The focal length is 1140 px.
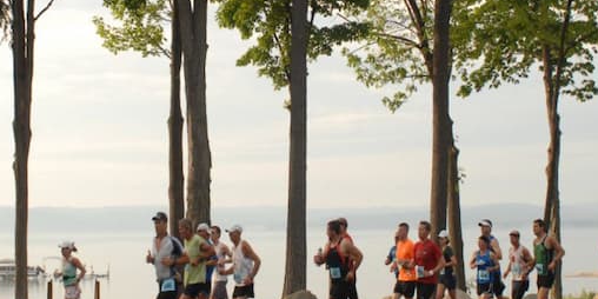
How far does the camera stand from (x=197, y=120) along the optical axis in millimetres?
26853

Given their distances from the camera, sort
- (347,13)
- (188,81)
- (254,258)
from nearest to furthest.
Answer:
1. (254,258)
2. (188,81)
3. (347,13)

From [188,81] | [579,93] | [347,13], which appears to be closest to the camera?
[188,81]

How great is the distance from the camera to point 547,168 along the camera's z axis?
36.5 metres

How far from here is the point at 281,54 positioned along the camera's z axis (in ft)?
107

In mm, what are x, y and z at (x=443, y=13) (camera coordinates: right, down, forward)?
(3524, -3340, 28299)

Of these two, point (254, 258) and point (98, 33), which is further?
point (98, 33)

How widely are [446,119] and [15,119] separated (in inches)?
414

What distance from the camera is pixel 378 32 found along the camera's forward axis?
38.0 m

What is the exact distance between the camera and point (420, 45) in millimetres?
36532

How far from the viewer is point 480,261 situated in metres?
20.9

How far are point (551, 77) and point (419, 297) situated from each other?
19917 mm

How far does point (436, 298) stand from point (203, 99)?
715cm

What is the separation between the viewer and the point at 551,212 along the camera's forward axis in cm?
3649

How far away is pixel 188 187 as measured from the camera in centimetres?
2660

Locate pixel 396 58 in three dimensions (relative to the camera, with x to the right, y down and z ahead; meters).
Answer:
(3.28, -3.10, 39.03)

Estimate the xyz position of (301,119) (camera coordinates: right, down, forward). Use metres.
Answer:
(0.06, -0.69, 26.22)

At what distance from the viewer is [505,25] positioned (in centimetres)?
3550

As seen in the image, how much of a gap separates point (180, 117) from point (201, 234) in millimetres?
14047

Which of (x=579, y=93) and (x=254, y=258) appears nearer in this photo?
(x=254, y=258)

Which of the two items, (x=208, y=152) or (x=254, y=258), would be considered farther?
(x=208, y=152)

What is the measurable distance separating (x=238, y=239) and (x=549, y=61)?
65.1ft

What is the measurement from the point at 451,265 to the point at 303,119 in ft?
17.4
